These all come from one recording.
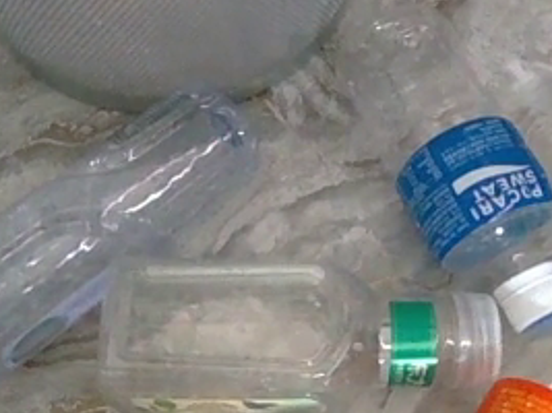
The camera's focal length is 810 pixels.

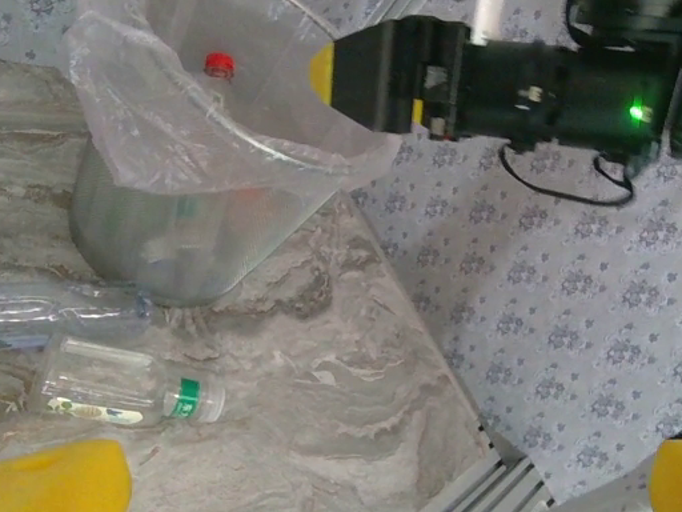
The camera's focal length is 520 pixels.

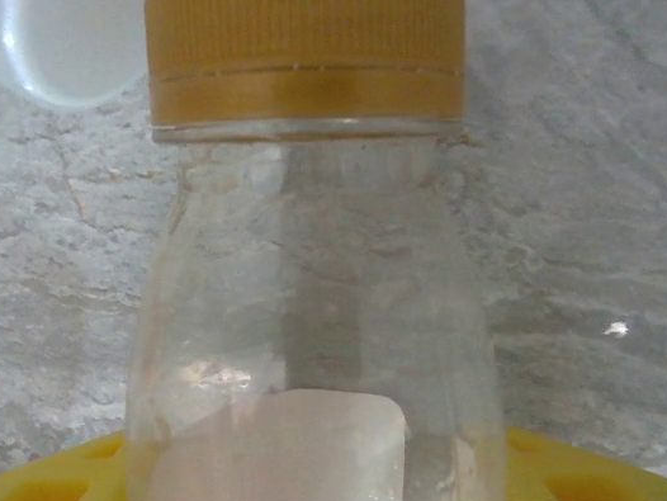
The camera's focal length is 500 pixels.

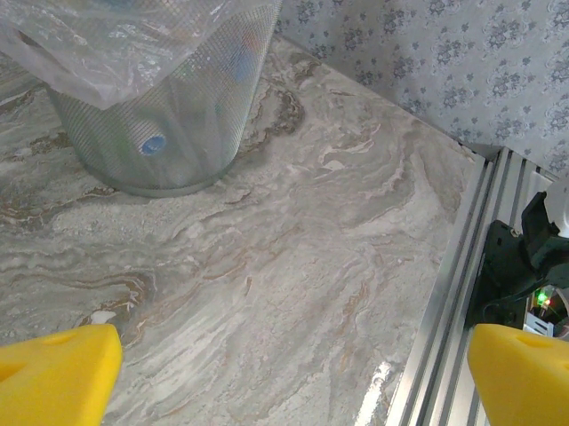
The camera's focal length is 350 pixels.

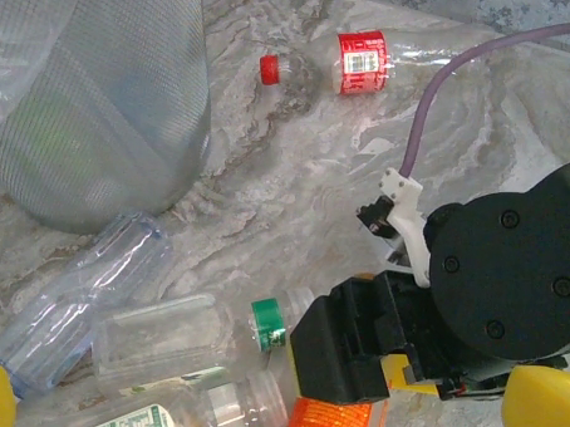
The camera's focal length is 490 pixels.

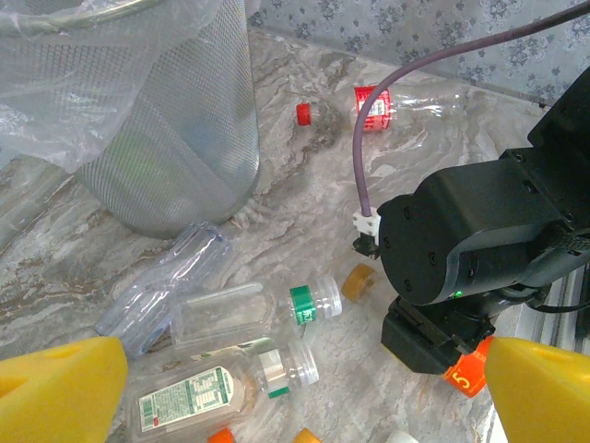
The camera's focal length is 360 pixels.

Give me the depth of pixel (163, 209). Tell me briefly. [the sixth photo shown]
Its depth is about 0.397 meters.
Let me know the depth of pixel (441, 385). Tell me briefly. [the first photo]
Approximately 0.339 meters.
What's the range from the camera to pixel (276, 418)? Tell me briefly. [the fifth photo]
The camera is 0.325 meters from pixel (276, 418).
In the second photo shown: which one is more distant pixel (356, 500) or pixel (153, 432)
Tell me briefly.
Pixel (356, 500), it's more distant.
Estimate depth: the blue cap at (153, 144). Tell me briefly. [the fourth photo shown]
Roughly 0.358 meters from the viewpoint.
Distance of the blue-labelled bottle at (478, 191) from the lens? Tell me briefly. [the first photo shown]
The depth is 0.341 meters.
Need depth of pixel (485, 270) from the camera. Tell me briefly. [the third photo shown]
Around 0.097 meters.
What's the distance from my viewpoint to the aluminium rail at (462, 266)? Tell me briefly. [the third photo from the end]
0.490 meters from the camera.
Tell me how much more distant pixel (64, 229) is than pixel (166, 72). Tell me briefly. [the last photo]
That's about 0.201 meters.
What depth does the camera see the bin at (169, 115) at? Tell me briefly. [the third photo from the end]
I'd estimate 0.340 meters.
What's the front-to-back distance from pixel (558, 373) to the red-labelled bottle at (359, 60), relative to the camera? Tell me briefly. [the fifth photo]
0.410 meters more distance.
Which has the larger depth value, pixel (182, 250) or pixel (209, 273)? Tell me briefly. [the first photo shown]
It's pixel (182, 250).
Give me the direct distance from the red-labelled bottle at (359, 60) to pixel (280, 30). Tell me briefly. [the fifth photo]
The distance is about 0.156 meters.
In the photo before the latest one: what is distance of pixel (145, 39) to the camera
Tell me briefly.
I'd say 0.307 meters.
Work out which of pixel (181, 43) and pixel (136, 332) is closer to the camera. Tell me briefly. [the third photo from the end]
The nearer one is pixel (181, 43).
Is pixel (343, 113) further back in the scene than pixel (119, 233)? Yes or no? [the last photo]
yes
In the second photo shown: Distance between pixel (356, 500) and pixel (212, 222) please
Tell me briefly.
Estimated: 0.357 meters.
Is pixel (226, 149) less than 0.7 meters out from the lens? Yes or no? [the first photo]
yes
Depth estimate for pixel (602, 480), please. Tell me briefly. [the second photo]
Somewhere near 0.736 meters.
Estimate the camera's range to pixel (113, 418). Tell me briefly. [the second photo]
0.472 meters or so.
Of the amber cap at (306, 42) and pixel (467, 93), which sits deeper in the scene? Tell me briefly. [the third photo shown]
The farther one is pixel (467, 93).
